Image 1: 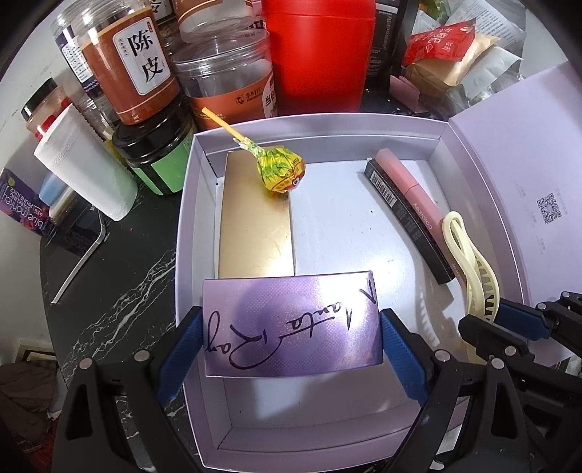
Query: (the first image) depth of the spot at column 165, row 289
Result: 6.3 in
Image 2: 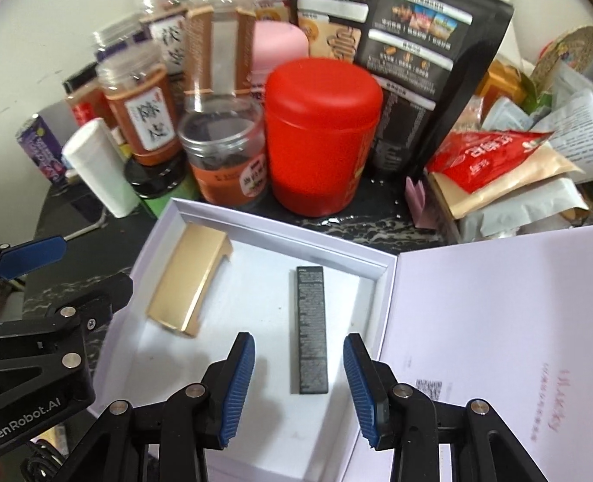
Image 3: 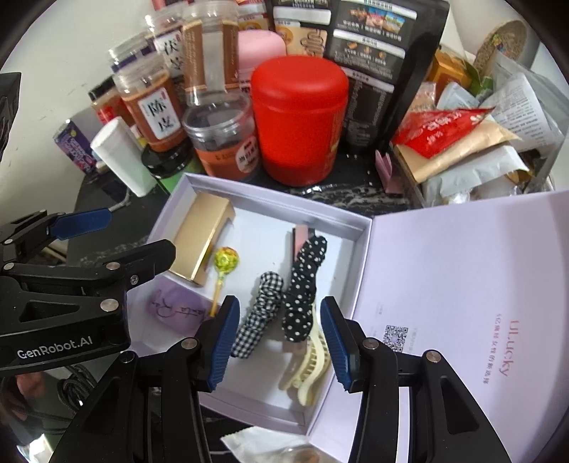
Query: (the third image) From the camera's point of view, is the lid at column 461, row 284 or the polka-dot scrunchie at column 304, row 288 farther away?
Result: the polka-dot scrunchie
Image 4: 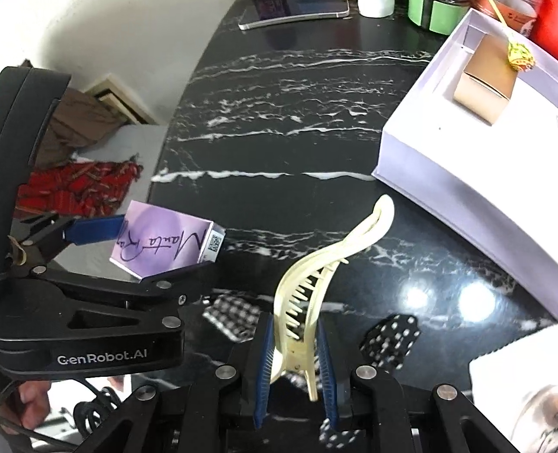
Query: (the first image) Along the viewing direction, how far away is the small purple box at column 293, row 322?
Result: 3.9 in
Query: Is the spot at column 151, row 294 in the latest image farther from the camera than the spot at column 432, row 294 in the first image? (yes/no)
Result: no
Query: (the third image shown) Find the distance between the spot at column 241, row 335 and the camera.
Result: 7.9 in
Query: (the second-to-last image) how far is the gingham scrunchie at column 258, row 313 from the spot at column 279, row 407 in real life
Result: 4.5 in
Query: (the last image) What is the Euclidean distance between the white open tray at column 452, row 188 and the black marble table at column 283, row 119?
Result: 5.8 in
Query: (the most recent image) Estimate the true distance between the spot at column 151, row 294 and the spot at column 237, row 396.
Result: 2.1 in
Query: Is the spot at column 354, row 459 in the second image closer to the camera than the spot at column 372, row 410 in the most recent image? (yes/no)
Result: no
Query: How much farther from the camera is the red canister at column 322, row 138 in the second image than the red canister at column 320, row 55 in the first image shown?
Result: 2.7 in
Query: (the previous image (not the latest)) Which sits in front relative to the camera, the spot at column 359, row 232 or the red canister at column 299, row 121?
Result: the red canister at column 299, row 121
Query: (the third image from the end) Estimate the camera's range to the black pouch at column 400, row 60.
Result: 7.8 in
